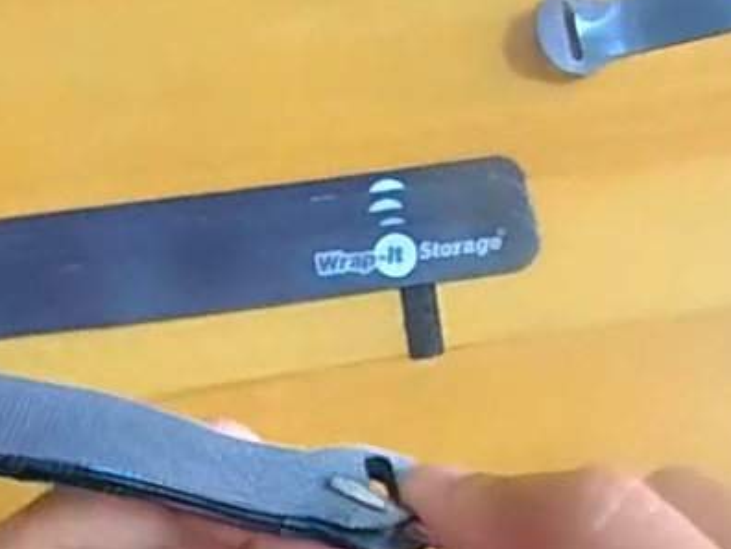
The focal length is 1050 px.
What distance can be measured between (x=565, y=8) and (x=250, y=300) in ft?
0.44

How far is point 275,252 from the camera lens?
0.33 metres

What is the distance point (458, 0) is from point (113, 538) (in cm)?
21.5

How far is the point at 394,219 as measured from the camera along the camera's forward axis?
32.6 cm

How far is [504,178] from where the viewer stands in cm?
32.5

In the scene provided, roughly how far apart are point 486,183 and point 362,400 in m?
0.08

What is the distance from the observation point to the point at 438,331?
1.052ft

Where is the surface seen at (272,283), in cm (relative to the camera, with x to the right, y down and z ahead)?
(-2.8, 0.3, 32.7)

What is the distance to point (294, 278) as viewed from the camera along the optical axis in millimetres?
326

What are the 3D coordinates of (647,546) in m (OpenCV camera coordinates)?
(0.039, 0.038, 0.144)

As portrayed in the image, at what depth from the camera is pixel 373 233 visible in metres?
0.33

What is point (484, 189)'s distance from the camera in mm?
324

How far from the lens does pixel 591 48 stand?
0.33 m

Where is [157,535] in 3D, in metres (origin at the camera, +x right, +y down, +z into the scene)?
(-0.037, 0.047, 0.198)

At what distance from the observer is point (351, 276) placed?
12.74 inches

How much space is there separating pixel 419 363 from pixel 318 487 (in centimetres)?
13.3
